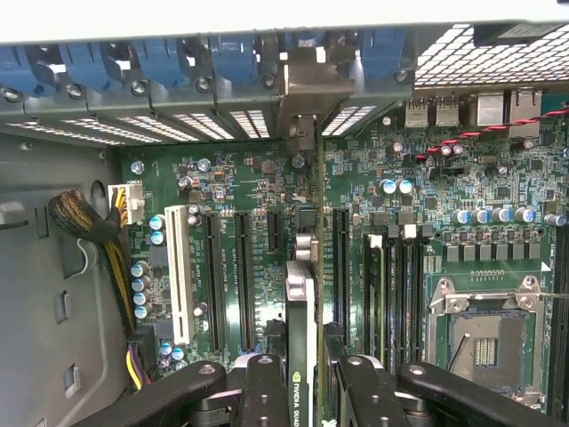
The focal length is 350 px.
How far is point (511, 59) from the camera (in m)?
0.138
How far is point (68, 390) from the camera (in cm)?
17.1
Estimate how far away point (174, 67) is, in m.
0.097
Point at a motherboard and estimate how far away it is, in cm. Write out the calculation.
Location: (437, 244)
Opposite edges: (133, 264), (555, 264)
Apparent span = 555 − 133 = 422 px
True span ≈ 27.1 cm
Depth = focal length × true span ÷ apparent span = 350 × 27.1 ÷ 422 = 22.5 cm
